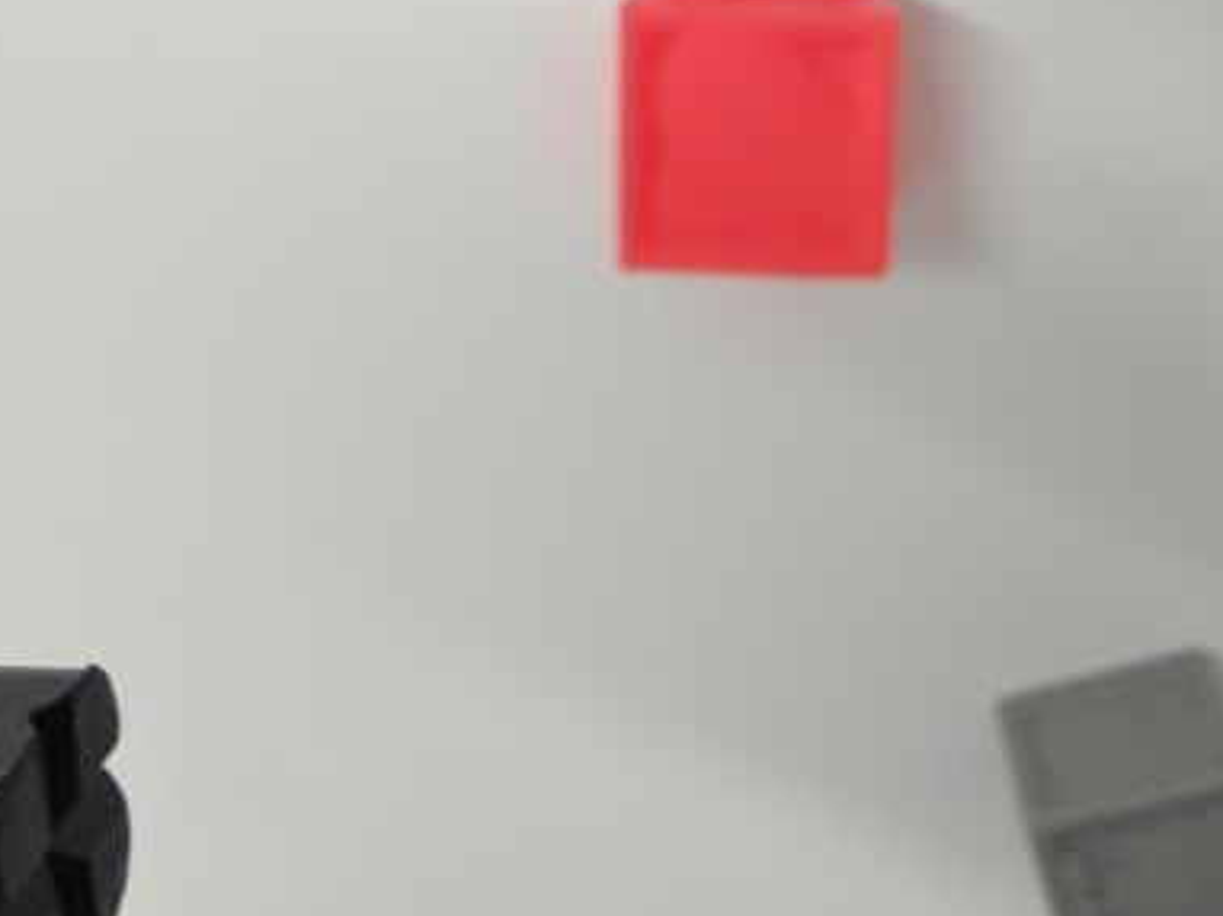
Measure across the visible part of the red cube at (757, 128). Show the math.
Physical size ≈ 5.2 cm
Endpoints: (622, 128), (891, 128)
Size in the image = 891 - 622 = 269 px
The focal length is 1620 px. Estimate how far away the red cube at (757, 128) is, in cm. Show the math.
Depth = focal length · physical size / size in the image = 1620 · 5.2 / 269 = 31.3 cm
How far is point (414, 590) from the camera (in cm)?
40.0
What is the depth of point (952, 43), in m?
0.362
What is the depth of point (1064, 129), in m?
0.368
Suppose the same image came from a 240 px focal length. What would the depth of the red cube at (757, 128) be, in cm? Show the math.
Depth = focal length · physical size / size in the image = 240 · 5.2 / 269 = 4.6 cm
